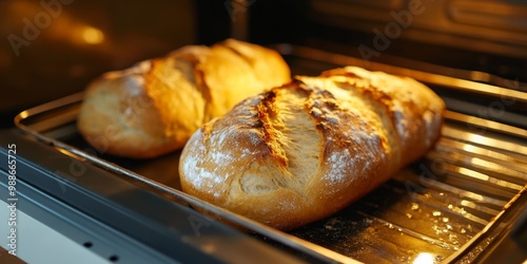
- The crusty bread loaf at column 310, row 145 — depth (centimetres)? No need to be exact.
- Somewhere near 69 cm.
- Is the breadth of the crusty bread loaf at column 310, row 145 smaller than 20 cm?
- Yes.
